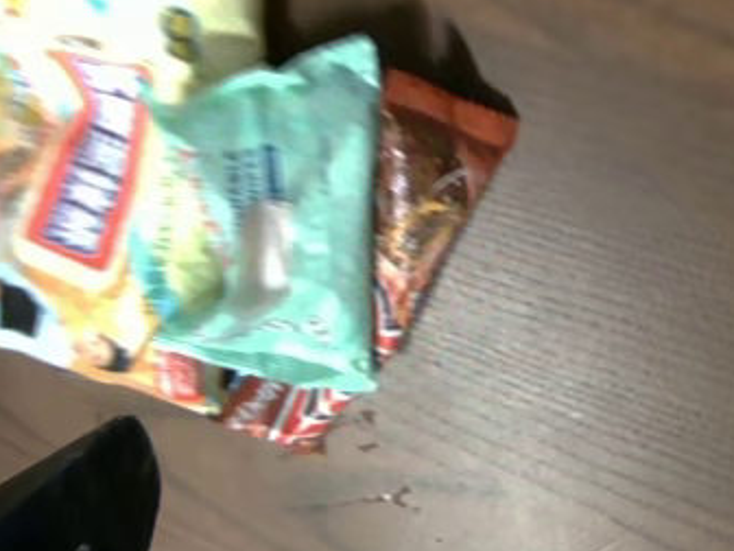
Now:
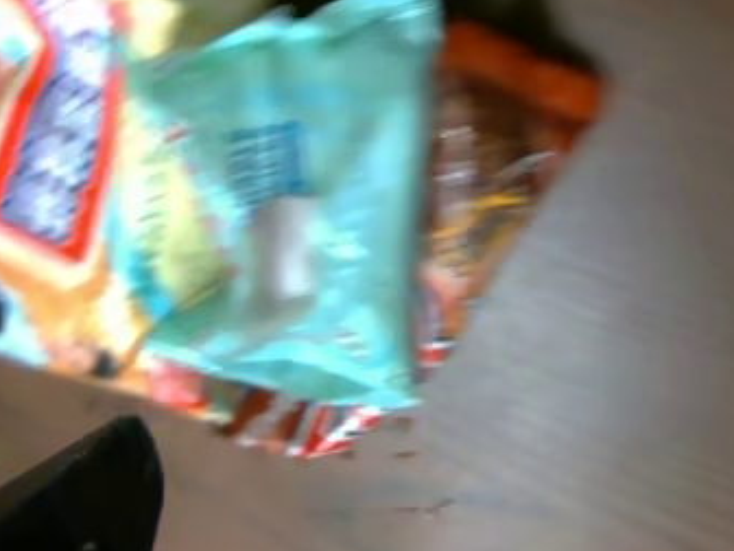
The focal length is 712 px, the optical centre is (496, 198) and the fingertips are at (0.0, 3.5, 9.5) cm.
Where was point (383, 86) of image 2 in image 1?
[342, 117]
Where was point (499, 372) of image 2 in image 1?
[444, 363]
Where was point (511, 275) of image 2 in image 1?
[449, 277]
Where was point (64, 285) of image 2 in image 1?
[90, 290]
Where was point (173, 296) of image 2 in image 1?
[178, 298]
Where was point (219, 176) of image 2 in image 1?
[218, 187]
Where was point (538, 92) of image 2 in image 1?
[463, 124]
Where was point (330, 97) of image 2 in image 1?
[303, 126]
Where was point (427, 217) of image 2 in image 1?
[377, 220]
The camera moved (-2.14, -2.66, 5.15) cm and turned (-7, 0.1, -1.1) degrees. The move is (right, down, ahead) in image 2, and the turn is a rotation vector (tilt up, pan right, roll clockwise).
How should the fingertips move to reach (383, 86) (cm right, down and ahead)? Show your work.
Same point in image 1: (342, 117)
Lens distortion: small
With the camera's turn undone = (342, 117) rotated by (7, -0.1, 1.1) degrees = (340, 24)
Disparity in y = 24 - 86 = -62 px
Pixels from centre = 24 - 198 = -174 px
Depth = (focal length * move down - pixels from centre * move ahead) / disparity = (712 * (-2.66) - (-174) * 5.15) / (-62) = (-1893.92 - (-896.1)) / (-62) = -997.82 / (-62) = 16.1 cm
Right of the camera = (x - centre x) * depth / focal length = (383 - 496) * 16.1 / 712 = -2.6 cm
Down from the camera = (y - centre y) * depth / focal length = (86 - 198) * 16.1 / 712 = -2.5 cm
Offset = (right, down, depth) - fingertips = (-2.6, -2.5, 16.1) - (0.0, 3.5, 9.5) = (-2.6, -6.0, 6.6) cm
Would closing now pinch that exact spot? no
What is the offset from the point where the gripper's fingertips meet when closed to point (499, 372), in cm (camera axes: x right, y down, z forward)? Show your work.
Same point in image 1: (444, 363)
Lens distortion: small
With the camera's turn undone = (444, 363) rotated by (7, -0.1, 1.1) degrees = (442, 272)
Disparity in y = 272 - 372 = -100 px
Pixels from centre = 272 - 198 = 74 px
Depth = (focal length * move down - pixels from centre * move ahead) / disparity = (712 * (-2.66) - 74 * 5.15) / (-100) = (-1893.92 - 381.1) / (-100) = -2275.02 / (-100) = 22.8 cm
Right of the camera = (x - centre x) * depth / focal length = (499 - 496) * 22.8 / 712 = 0.1 cm
Down from the camera = (y - centre y) * depth / focal length = (372 - 198) * 22.8 / 712 = 5.6 cm
Offset = (right, down, depth) - fingertips = (0.1, 5.6, 22.8) - (0.0, 3.5, 9.5) = (0.1, 2.1, 13.3) cm
Would closing now pinch that exact spot? no
